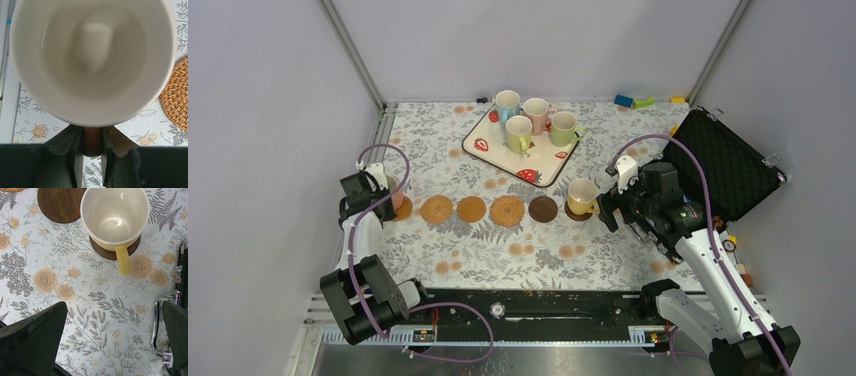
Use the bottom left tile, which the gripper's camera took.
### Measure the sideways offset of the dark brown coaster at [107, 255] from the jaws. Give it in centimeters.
Left 1.2 centimeters

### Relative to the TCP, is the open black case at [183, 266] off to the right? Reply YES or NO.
YES

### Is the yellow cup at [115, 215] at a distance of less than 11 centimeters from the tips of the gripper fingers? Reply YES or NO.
NO

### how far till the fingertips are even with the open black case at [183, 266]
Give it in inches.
4.4 inches

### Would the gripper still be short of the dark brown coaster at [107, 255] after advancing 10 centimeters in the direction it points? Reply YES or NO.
YES

